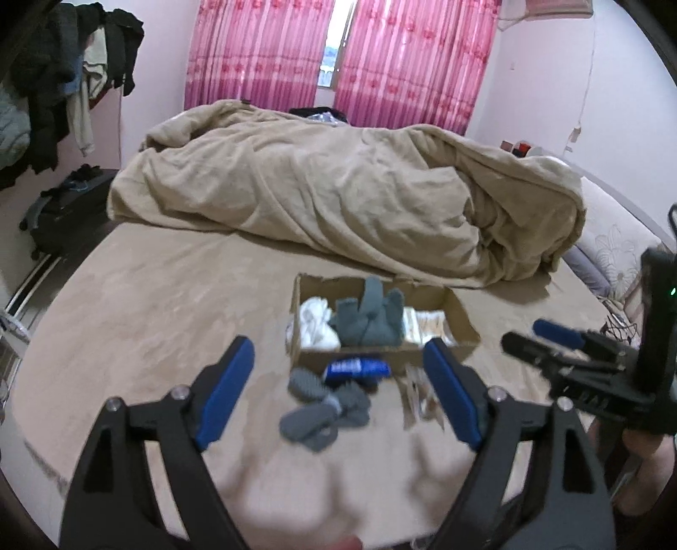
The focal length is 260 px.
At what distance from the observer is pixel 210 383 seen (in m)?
0.080

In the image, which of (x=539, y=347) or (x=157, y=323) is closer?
(x=539, y=347)

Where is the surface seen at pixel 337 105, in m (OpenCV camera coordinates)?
(0.010, -1.687, 2.218)

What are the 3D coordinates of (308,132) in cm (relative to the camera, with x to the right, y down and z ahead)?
(-7.3, -37.5, 61.2)

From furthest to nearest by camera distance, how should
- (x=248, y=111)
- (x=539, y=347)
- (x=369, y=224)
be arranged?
(x=248, y=111), (x=369, y=224), (x=539, y=347)

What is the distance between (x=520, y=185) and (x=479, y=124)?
2.902m

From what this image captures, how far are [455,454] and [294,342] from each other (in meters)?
0.257

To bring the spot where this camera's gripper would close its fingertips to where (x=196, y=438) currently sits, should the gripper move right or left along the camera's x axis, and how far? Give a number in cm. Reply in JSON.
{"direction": "left", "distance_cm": 4.2}

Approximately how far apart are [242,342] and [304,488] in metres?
0.212

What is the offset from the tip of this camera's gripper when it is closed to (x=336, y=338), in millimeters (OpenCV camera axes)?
(1, 44, 178)

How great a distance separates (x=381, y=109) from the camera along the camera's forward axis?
227.1 cm

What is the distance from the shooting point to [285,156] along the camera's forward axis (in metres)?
0.474

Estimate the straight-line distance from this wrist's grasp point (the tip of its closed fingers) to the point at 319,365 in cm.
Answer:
16.9

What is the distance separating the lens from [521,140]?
5.375 feet

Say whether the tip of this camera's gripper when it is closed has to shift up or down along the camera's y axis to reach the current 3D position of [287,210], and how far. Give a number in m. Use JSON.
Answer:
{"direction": "up", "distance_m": 0.152}

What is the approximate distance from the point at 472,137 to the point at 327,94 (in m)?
1.771

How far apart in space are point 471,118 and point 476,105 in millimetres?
183

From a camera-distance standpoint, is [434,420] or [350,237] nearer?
[434,420]

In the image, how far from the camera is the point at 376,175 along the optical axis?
0.487 meters

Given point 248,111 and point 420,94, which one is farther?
point 420,94

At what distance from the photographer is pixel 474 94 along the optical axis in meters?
2.116

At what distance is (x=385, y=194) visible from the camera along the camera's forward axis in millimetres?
471

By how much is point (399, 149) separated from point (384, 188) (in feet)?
0.730

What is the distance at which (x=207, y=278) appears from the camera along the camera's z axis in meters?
0.392

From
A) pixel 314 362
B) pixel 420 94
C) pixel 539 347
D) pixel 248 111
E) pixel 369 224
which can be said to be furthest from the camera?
pixel 420 94

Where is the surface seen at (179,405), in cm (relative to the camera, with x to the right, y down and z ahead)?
(-5.2, 4.3, 6.6)

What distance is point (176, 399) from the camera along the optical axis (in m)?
0.068
